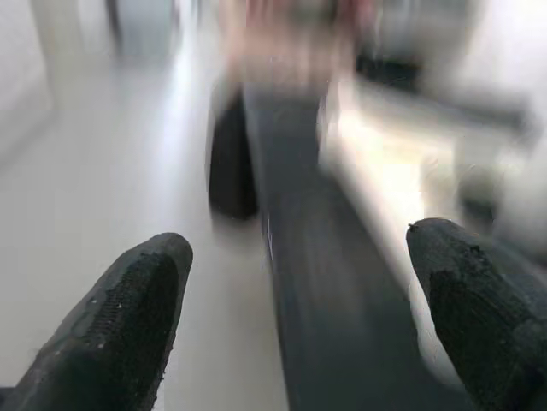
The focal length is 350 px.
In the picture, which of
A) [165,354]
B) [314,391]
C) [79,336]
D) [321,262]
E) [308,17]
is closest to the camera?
[79,336]

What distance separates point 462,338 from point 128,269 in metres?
0.072

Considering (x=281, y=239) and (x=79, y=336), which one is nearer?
(x=79, y=336)

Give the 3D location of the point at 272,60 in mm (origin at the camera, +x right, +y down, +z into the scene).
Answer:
(-16, -389, 923)

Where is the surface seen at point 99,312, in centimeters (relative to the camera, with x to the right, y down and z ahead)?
(-3.3, 1.9, 6.4)

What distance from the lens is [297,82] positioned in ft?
3.050

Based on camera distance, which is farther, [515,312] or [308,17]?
[308,17]

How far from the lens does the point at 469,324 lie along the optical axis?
0.071m

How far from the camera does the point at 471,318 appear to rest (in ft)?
0.232

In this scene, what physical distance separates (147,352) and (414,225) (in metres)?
0.076

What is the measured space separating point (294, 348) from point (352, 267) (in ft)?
0.350

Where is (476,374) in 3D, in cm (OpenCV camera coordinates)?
(4.0, 3.3, 7.0)

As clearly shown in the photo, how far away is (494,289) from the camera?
0.066 meters

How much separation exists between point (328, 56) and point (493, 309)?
95.9 centimetres

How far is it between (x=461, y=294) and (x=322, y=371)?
0.194m

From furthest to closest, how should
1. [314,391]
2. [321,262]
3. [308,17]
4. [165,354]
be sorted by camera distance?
[308,17] → [321,262] → [314,391] → [165,354]

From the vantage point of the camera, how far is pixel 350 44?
3.051ft

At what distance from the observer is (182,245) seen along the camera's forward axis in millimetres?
98

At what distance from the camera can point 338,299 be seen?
29.8 centimetres

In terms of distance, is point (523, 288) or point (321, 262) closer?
point (523, 288)

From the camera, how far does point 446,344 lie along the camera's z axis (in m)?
0.080

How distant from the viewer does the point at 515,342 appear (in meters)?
0.060

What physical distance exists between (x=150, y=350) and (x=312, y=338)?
20.8 cm
